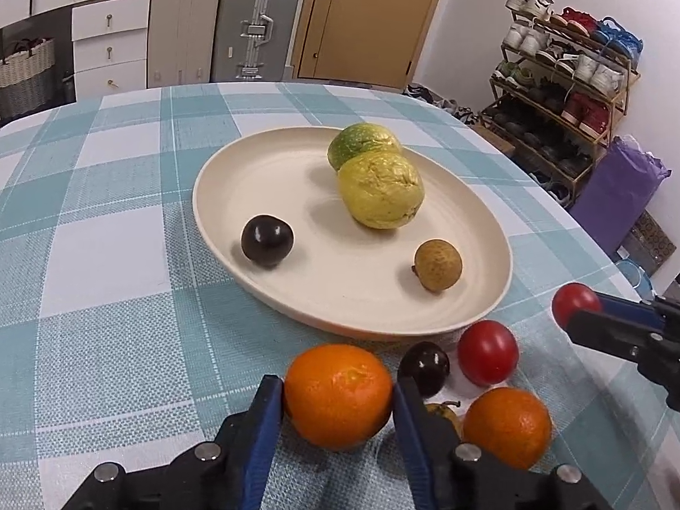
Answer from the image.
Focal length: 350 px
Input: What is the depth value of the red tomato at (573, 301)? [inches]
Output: That's 5.9 inches.
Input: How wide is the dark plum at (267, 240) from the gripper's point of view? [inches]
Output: roughly 1.0 inches
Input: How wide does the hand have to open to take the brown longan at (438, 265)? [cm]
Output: Approximately 2.7 centimeters.
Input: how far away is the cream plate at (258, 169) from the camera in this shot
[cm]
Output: I'd say 22.8 centimeters.
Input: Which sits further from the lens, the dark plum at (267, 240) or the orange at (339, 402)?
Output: The more distant is the dark plum.
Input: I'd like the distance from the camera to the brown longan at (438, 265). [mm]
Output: Roughly 178 millimeters.
